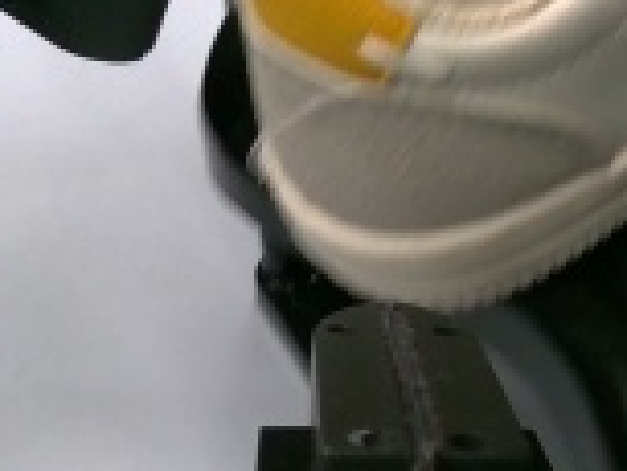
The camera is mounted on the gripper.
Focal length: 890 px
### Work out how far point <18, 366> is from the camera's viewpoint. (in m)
0.294 meters.

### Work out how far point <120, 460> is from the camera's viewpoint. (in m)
0.265 meters.

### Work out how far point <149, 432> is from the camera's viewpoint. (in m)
0.272 meters.

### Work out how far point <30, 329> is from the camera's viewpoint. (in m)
0.305 meters.

